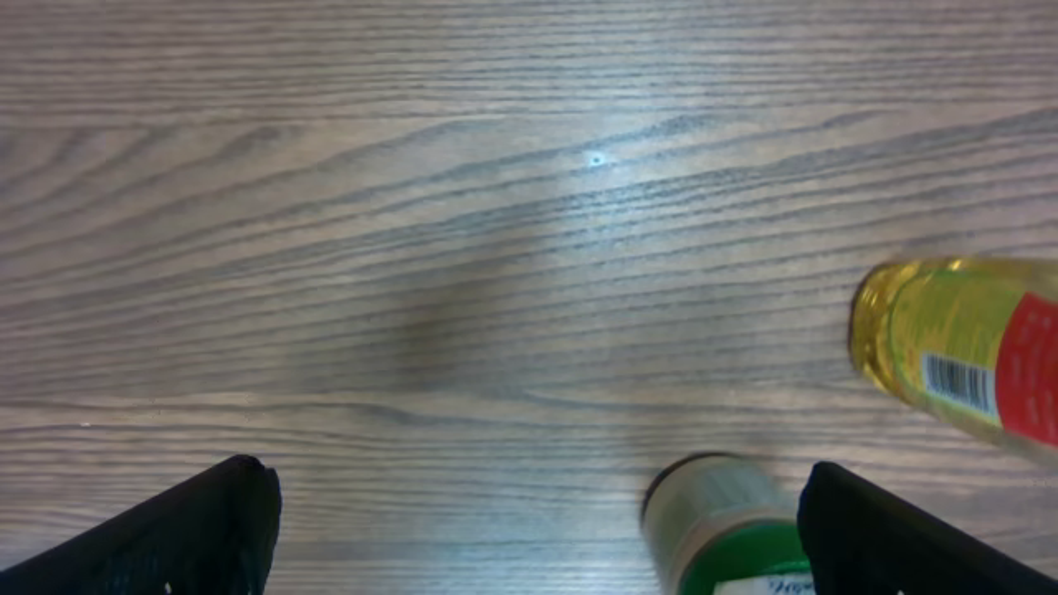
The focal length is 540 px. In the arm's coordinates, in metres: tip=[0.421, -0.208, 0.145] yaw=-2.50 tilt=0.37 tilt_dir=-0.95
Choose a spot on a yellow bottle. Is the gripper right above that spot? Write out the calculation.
Yellow bottle: at (953, 337)
Where the gripper would land: (525, 346)
Gap right in the picture ≈ 0.147 m
Gap up in the picture ≈ 0.013 m
Picture right, in the arm's axes = (cos(yaw), sin(yaw)) = (cos(-2.50), sin(-2.50)) = (-0.801, -0.598)
Picture up, in the arm's axes = (-sin(yaw), cos(yaw)) = (0.598, -0.801)
Move = gap right * picture right + gap up * picture up = 0.147 * (-0.801, -0.598) + 0.013 * (0.598, -0.801) = (-0.110, -0.098) m
Goal = tip + move = (0.421, -0.208) + (-0.110, -0.098) = (0.311, -0.306) m
Length of the move = sqrt((-0.110)^2 + (-0.098)^2) = 0.147 m
Lined up (within 0.02 m)? 0.147 >= 0.02, so no
